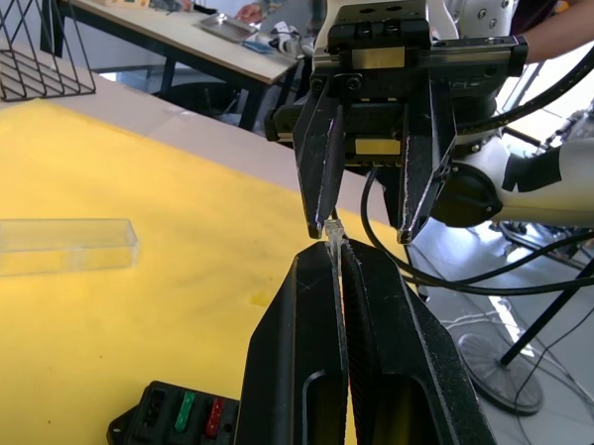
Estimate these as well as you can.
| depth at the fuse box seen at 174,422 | 19.1 centimeters |
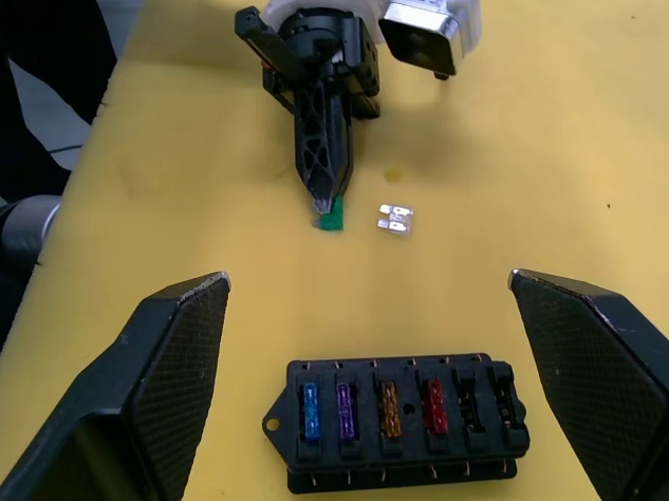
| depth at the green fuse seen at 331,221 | 22.4 centimeters |
